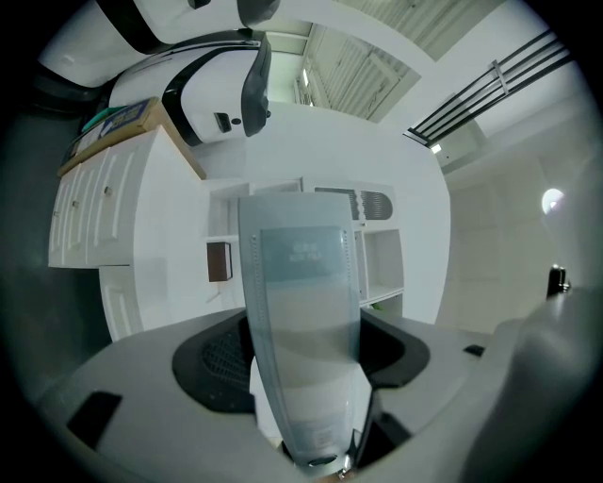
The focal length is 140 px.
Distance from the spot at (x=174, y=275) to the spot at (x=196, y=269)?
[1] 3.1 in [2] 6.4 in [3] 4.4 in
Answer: 2
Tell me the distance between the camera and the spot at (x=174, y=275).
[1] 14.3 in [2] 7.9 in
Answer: 1
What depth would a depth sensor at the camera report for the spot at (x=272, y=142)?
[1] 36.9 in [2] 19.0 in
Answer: 1
